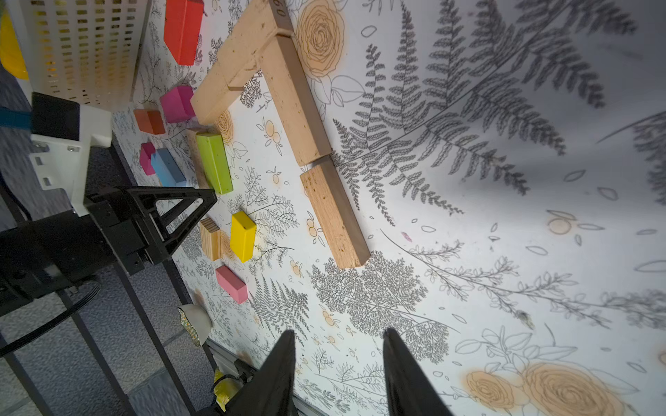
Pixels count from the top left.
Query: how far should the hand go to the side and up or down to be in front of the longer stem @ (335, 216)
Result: 0.2 centimetres to the left / 0.8 centimetres up
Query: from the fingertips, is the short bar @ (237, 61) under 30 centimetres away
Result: Yes
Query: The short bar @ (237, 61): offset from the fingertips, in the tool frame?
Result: 7.8 centimetres to the left / 10.3 centimetres up / 14.4 centimetres forward
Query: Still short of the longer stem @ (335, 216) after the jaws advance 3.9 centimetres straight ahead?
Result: Yes
